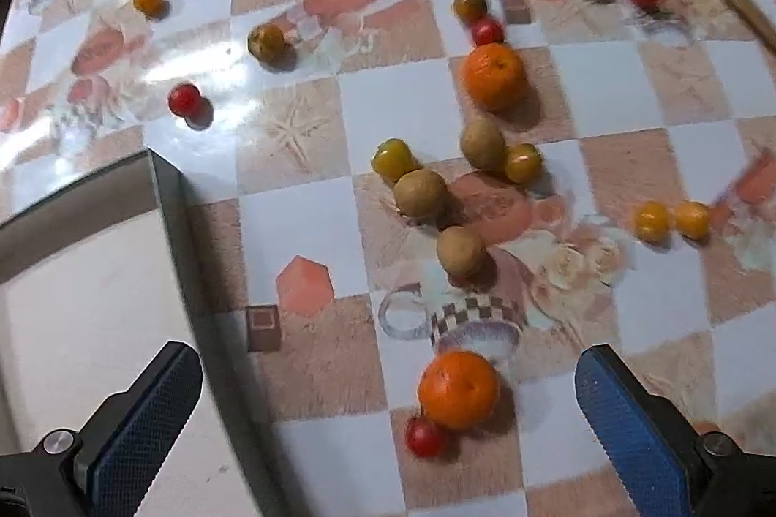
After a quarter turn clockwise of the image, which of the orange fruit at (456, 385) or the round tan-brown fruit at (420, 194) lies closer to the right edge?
the round tan-brown fruit
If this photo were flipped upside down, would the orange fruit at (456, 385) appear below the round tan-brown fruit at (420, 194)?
no
